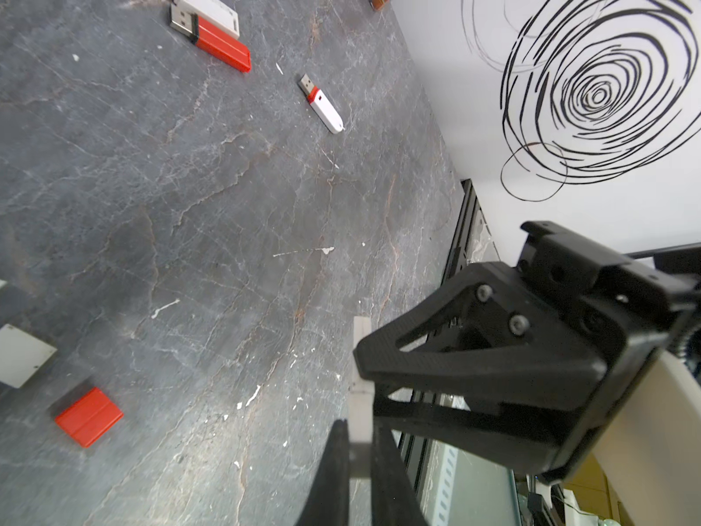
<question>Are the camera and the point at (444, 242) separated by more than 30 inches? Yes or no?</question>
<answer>no</answer>
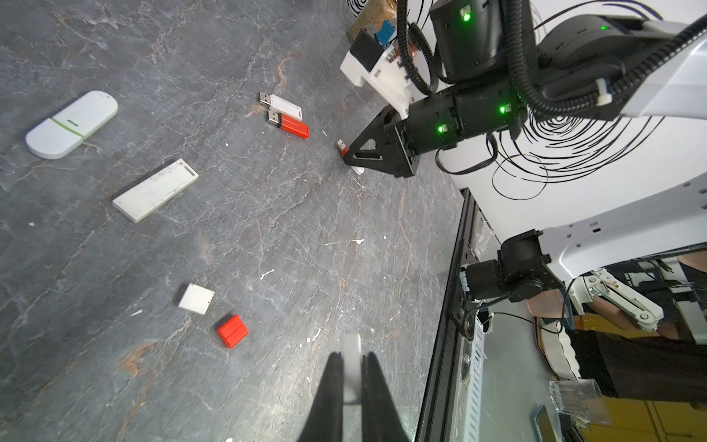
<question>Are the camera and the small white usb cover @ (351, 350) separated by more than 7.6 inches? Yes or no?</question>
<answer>no</answer>
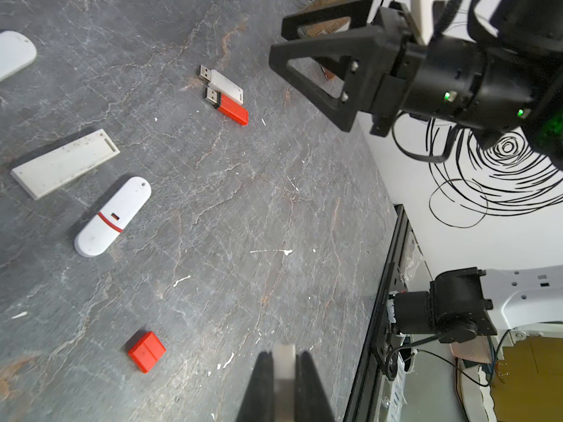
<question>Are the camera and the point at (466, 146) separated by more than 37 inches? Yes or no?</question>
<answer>no</answer>
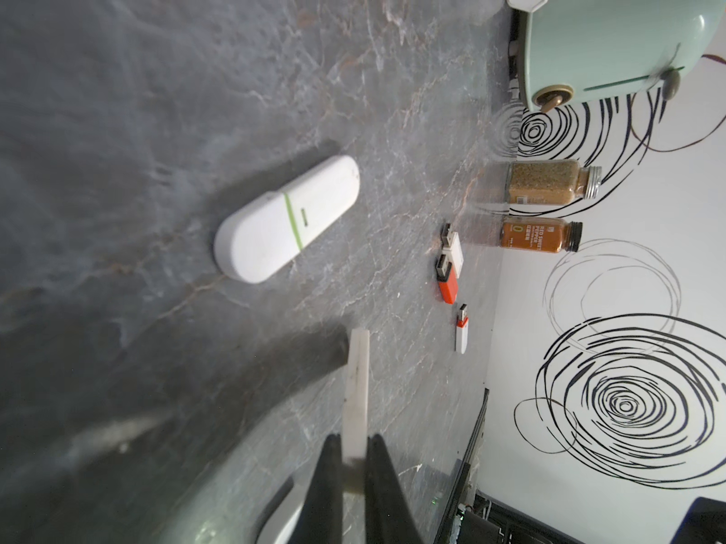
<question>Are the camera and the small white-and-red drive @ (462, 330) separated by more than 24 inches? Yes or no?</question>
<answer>no</answer>
